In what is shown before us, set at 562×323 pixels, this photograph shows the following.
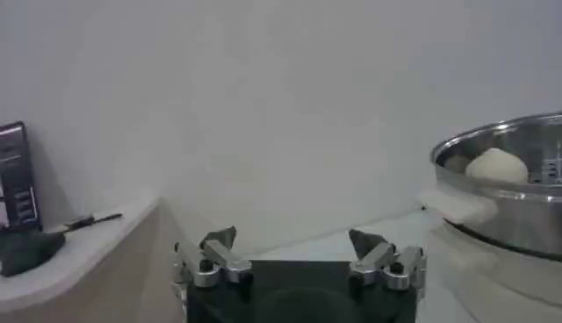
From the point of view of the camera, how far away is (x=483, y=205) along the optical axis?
29.3 cm

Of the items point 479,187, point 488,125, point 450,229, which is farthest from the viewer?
point 488,125

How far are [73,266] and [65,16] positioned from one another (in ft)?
1.74

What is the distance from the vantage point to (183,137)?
2.200ft

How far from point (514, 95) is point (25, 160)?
113.1 cm

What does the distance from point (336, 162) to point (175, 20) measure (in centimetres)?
48.0

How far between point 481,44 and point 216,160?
25.84 inches

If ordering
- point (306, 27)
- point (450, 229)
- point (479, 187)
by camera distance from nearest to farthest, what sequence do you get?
point (479, 187)
point (450, 229)
point (306, 27)

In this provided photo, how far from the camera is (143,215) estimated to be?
0.59m

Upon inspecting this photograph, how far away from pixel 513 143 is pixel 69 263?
27.70 inches

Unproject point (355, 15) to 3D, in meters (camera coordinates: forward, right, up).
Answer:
(0.630, 0.160, 0.327)

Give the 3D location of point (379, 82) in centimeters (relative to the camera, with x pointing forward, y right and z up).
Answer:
(66.4, 22.5, 18.9)

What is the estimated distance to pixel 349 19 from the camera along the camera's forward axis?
63.2 centimetres

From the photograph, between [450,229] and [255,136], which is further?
[255,136]

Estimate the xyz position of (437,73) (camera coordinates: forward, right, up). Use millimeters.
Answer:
(664, 359, 212)

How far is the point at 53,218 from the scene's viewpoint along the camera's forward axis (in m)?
0.69

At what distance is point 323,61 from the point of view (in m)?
0.65

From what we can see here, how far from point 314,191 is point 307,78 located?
0.27m

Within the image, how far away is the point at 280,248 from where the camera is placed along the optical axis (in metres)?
0.72

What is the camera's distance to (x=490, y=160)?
42.2cm

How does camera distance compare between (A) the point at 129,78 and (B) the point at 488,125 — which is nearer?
(B) the point at 488,125

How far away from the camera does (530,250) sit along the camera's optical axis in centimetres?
27.6

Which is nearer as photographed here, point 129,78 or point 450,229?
point 450,229
